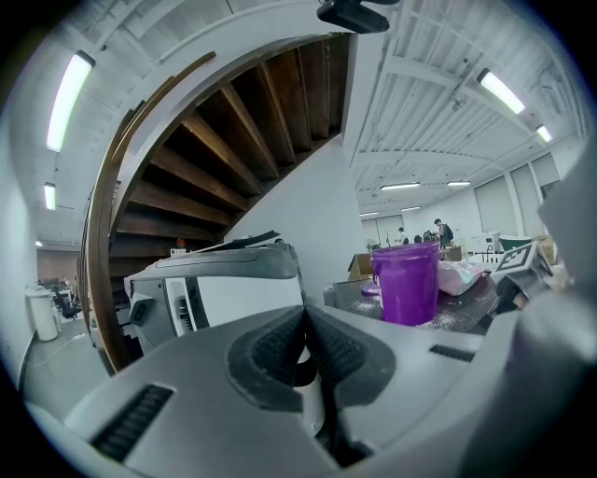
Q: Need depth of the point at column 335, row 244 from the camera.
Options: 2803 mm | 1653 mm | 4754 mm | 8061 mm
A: 1653 mm
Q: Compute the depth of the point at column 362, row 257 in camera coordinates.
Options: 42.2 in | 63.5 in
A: 42.2 in
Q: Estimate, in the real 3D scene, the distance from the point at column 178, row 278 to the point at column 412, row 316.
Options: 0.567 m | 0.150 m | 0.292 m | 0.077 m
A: 0.567 m
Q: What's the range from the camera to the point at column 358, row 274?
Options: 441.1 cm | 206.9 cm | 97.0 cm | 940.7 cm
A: 97.0 cm
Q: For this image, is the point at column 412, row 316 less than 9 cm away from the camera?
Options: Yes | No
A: No
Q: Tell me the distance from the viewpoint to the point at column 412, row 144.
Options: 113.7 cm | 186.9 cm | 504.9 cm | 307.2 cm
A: 186.9 cm
